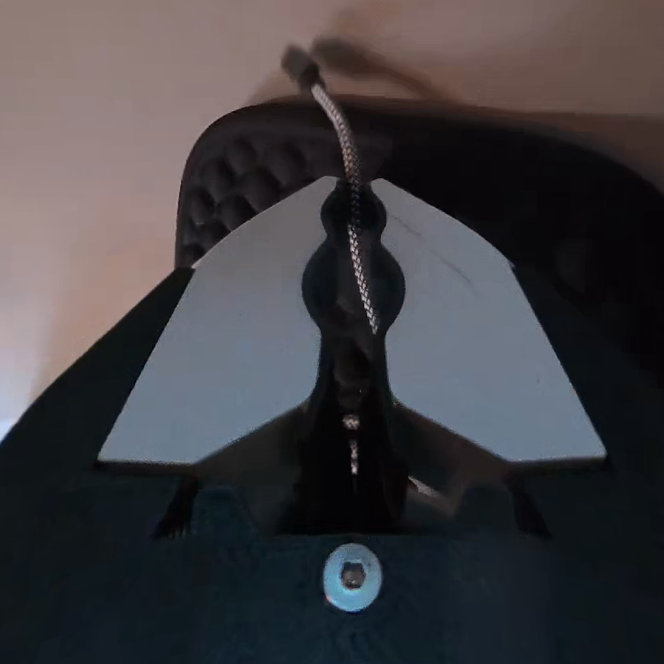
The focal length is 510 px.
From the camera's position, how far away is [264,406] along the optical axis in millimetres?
74

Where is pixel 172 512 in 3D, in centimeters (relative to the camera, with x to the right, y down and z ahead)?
(-1.8, 1.9, 6.6)

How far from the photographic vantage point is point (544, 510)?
6.3 cm

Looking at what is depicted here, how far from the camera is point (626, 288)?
0.11 metres

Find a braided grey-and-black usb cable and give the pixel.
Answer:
[354, 207]

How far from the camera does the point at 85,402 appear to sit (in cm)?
7.7

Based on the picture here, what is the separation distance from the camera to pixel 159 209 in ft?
0.79

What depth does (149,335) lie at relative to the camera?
8.5 cm

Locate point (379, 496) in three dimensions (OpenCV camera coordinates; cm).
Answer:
(1.5, 4.5, 16.7)

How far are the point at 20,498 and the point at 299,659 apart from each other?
3.8 cm

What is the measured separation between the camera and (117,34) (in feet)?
0.76

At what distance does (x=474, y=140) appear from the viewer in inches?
4.80
